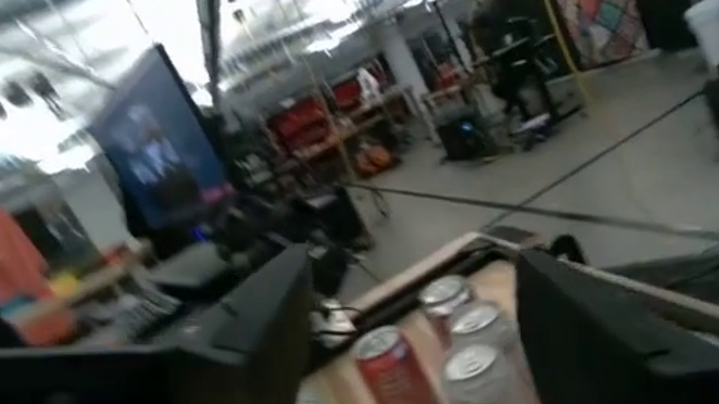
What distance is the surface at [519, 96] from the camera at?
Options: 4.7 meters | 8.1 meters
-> 4.7 meters
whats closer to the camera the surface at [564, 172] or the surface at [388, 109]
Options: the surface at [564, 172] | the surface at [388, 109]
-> the surface at [564, 172]
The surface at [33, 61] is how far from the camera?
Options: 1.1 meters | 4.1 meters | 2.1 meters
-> 4.1 meters
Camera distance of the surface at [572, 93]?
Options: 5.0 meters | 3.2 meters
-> 5.0 meters
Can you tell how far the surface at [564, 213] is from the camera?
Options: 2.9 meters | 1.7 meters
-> 2.9 meters
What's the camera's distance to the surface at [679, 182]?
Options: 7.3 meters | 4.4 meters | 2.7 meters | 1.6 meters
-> 2.7 meters
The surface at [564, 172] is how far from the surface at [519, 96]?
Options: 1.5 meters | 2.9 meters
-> 1.5 meters
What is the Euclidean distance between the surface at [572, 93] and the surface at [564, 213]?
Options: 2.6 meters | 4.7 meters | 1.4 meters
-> 2.6 meters
